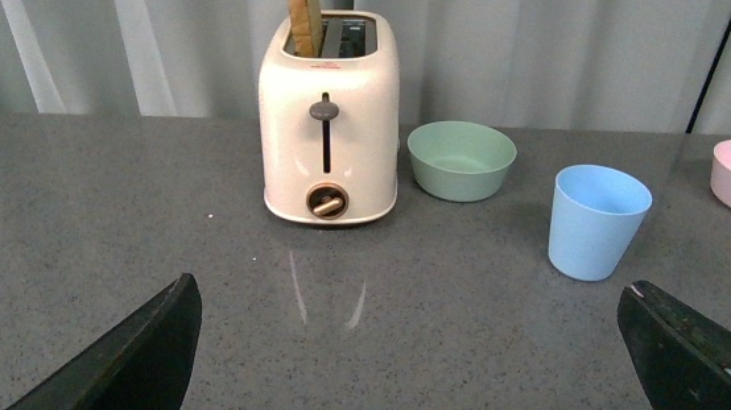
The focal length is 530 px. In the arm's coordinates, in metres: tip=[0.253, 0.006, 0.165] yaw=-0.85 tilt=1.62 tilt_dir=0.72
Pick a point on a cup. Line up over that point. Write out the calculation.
Cup: pixel (597, 222)
Spot straight below the gripper: below the picture
Gap right in the picture ~ 0.191 m
Gap up in the picture ~ 0.284 m
Picture right, in the arm's axes = (cos(yaw), sin(yaw)) = (cos(-0.85), sin(-0.85)) = (0.660, -0.751)
Picture up, in the arm's axes = (-sin(yaw), cos(yaw)) = (0.751, 0.660)
Move = gap right * picture right + gap up * picture up = 0.191 * (0.660, -0.751) + 0.284 * (0.751, 0.660) = (0.339, 0.044) m
New position = tip + move = (0.253, 0.006) + (0.339, 0.044) = (0.592, 0.050) m
Length of the move = sqrt(0.339**2 + 0.044**2) = 0.342 m
Already lined up (within 0.02 m)? 0.342 >= 0.02, so no
